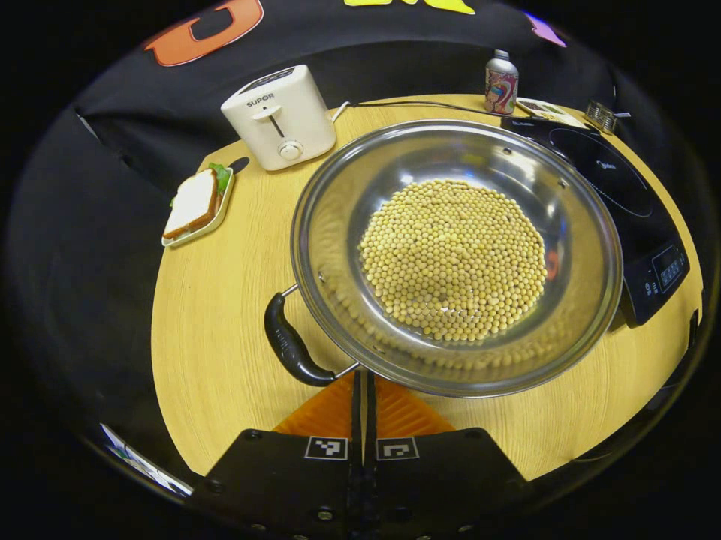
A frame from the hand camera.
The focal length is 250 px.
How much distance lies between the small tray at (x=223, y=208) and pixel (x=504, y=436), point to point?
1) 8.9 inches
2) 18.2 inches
2) 18.2 inches
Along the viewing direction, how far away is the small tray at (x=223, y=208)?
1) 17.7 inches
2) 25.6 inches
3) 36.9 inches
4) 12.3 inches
4) 12.3 inches
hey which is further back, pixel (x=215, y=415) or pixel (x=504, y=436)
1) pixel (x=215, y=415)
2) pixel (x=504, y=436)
1) pixel (x=215, y=415)
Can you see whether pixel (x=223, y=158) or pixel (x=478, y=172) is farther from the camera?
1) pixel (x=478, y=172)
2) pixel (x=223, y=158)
2) pixel (x=223, y=158)
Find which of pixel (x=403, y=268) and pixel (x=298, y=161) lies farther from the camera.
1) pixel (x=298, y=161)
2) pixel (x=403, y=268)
1) pixel (x=298, y=161)
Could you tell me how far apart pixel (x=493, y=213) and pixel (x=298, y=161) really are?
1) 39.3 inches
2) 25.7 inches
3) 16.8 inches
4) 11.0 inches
4) 11.0 inches
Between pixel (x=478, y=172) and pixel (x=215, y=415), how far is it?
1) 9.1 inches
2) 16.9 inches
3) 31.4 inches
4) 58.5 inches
2) 16.9 inches
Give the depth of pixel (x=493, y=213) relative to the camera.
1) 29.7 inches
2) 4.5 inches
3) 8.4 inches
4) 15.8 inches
3) 8.4 inches
